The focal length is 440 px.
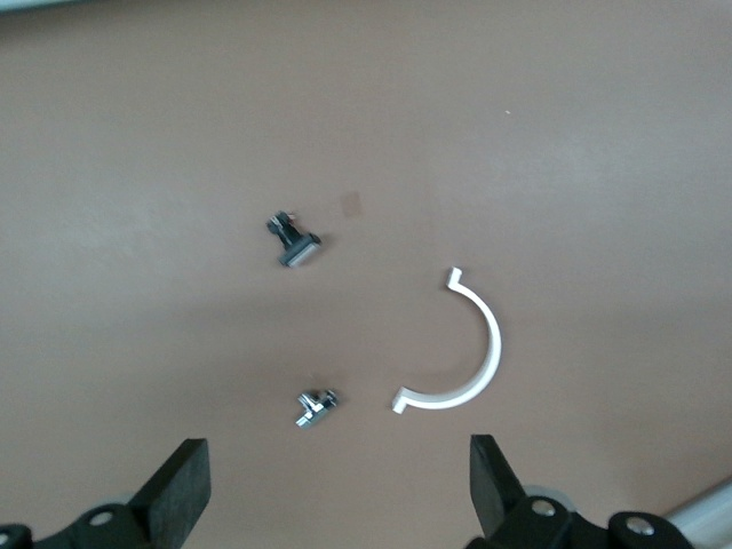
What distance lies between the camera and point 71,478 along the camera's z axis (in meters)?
0.614

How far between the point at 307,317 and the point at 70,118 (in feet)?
1.293

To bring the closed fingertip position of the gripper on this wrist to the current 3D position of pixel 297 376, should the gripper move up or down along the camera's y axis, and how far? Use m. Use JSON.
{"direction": "down", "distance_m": 0.064}

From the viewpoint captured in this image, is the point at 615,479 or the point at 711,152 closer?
the point at 711,152

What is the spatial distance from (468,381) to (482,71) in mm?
376

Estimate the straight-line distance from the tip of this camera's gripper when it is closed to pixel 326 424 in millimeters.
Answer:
437

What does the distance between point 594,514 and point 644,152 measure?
456 mm

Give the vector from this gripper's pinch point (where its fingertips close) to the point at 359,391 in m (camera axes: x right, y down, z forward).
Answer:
(-0.002, 0.082, 0.407)

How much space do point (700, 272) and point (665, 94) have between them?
21.4 cm

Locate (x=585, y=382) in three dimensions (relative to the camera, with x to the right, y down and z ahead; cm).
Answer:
(26.9, 12.9, 55.0)

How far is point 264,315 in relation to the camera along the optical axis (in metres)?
0.570

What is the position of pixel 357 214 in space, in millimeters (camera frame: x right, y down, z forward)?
(-15, -80, 548)

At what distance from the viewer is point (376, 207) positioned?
1.789 feet

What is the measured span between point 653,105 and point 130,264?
0.670m

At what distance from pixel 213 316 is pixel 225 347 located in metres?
0.044

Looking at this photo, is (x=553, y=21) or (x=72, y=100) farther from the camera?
(x=72, y=100)

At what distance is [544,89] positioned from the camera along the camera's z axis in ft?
1.698

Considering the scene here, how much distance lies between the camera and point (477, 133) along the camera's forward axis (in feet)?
1.732

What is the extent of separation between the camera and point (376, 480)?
584mm

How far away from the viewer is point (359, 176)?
1.781ft

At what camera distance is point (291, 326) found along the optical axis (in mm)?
569

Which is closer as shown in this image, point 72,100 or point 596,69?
point 596,69

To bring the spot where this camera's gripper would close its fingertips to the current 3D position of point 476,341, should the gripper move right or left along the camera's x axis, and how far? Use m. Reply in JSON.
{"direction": "right", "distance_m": 0.144}

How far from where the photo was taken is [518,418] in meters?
0.561

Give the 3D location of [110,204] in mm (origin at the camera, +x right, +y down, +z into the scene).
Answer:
(-335, -97, 568)
